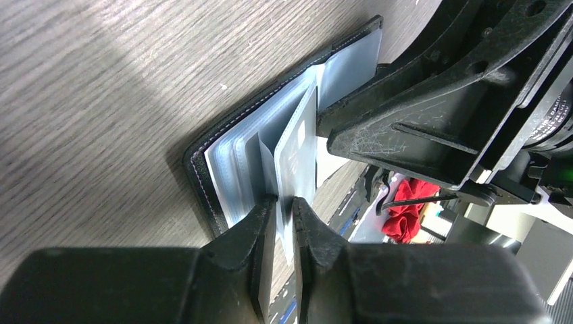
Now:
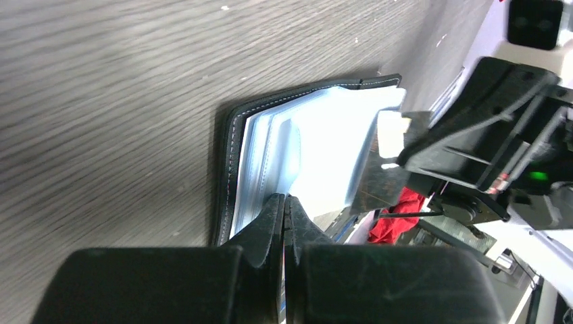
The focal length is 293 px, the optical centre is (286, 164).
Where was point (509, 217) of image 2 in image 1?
[539, 197]
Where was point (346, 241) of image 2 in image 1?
[351, 236]
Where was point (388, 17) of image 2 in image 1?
[284, 25]
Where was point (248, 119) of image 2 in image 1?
moved
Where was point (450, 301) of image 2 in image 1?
on the gripper
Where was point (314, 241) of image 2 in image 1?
on the gripper
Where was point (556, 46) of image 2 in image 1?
out of view
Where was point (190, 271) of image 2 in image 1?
on the gripper
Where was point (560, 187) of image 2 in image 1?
out of view
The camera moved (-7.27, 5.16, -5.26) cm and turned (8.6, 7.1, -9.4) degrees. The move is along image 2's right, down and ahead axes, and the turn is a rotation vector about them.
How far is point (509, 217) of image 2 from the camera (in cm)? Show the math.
Same point in image 1: (539, 197)
Lens distortion: small
Corrected for the turn = (539, 197) rotated by (-8.6, -7.1, 9.4) degrees = (478, 274)
Parallax in y = 274 - 217 = 57 px
Pixels from centre = 274 - 164 = 110 px
Depth = (focal length · move down - pixels from centre · move ahead) / parallax = (293 · 5.16 - 110 · (-5.26)) / 57 = (1511.88 - (-578.6)) / 57 = 2090.48 / 57 = 36.7 cm
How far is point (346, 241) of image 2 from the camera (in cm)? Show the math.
Same point in image 1: (351, 236)
Lens distortion: small
Corrected for the turn = (351, 236) rotated by (-8.6, -7.1, 9.4) degrees = (300, 290)
Parallax in y = 290 - 241 = 49 px
Pixels from centre = 290 - 164 = 126 px
Depth = (focal length · move down - pixels from centre · move ahead) / parallax = (293 · 5.16 - 126 · (-5.26)) / 49 = (1511.88 - (-662.76)) / 49 = 2174.64 / 49 = 44.4 cm
